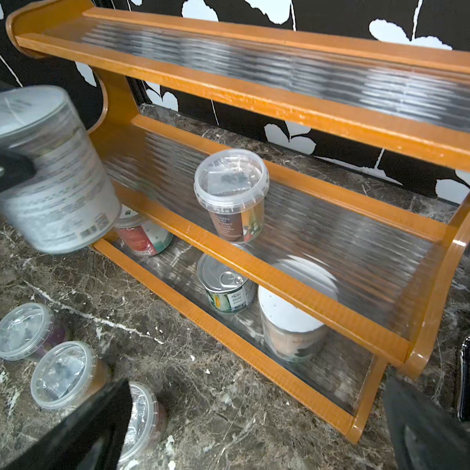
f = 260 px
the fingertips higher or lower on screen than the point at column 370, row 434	higher
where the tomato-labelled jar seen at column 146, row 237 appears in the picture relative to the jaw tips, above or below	above
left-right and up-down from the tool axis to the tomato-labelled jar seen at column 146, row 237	left by 17.4 cm, down by 9.4 cm
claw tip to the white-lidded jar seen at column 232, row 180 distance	18.2 cm
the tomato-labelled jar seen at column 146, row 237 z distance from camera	41.9 cm
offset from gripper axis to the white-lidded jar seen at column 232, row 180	left by 2.2 cm, up by 2.6 cm
